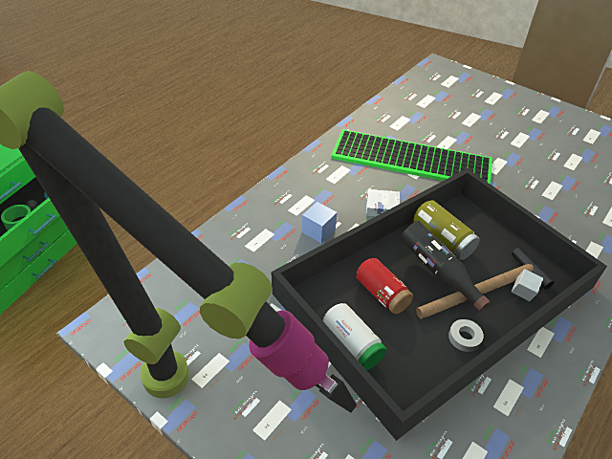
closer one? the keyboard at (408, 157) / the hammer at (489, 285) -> hammer
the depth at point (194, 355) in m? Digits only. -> 1.1
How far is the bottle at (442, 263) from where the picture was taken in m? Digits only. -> 1.2
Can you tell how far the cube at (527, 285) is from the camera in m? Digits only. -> 1.1
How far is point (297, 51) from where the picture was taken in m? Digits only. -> 3.4
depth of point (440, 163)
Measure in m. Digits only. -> 1.5
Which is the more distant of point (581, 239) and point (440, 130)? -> point (440, 130)
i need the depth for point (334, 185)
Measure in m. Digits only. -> 1.4
